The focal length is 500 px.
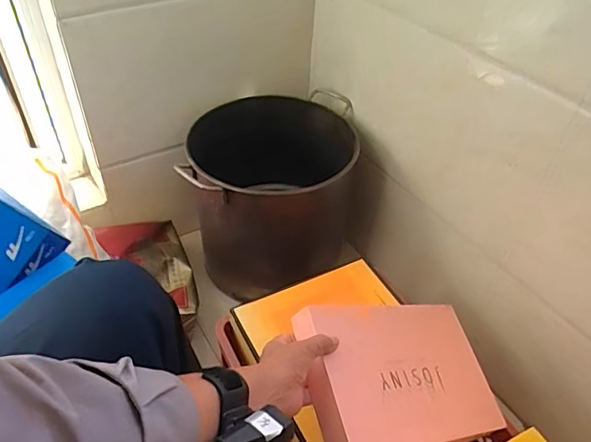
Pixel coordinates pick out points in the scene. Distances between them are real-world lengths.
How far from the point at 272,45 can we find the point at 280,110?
129 millimetres

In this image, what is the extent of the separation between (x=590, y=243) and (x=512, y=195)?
12.3 cm

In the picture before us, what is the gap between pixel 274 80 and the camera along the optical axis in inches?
41.73

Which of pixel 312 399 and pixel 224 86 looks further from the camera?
pixel 224 86

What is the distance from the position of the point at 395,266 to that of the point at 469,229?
0.274 m

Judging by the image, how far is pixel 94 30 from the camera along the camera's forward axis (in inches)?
31.21

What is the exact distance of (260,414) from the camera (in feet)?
1.381

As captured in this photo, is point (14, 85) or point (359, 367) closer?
point (359, 367)

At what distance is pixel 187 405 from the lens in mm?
381

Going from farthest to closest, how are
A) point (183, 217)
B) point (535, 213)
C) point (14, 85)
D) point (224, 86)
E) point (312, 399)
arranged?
point (183, 217), point (224, 86), point (14, 85), point (535, 213), point (312, 399)

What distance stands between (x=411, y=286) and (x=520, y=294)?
319 millimetres

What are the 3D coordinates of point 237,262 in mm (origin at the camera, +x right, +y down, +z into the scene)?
(-114, 82, 979)

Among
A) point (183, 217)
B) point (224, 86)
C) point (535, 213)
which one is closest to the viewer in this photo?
point (535, 213)

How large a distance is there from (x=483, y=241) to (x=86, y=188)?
2.542 feet

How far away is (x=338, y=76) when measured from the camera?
1059mm

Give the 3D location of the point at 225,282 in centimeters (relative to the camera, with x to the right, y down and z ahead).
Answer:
(-14.3, 12.8, 101.6)

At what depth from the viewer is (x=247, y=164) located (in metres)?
1.091

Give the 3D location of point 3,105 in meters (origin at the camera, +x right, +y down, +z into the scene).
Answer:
(-0.516, -0.203, 0.867)

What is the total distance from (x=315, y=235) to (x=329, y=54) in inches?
15.69

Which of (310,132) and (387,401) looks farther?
(310,132)

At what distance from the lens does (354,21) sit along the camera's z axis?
102.0 centimetres

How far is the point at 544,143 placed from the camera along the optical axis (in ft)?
2.337

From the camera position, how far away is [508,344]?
0.846 meters
